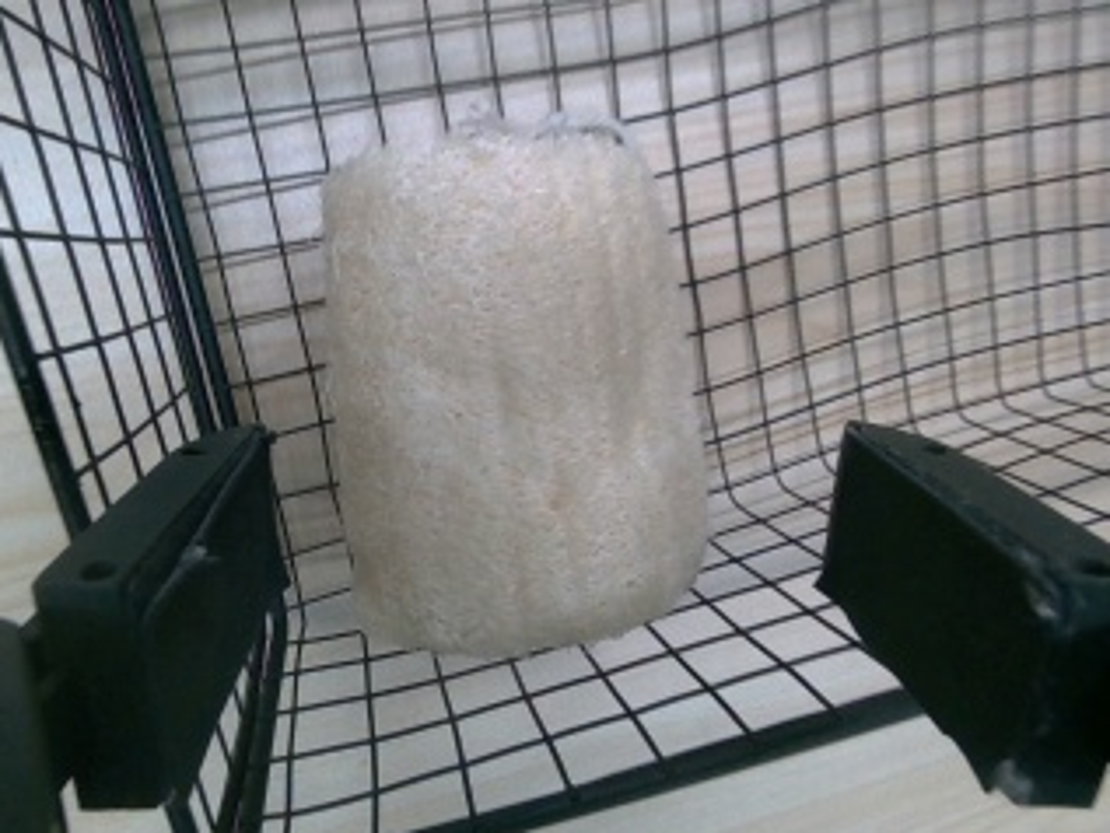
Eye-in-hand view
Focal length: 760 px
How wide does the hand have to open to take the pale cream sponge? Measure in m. roughly 0.060m
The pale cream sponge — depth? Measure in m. Roughly 0.110m from the viewpoint.
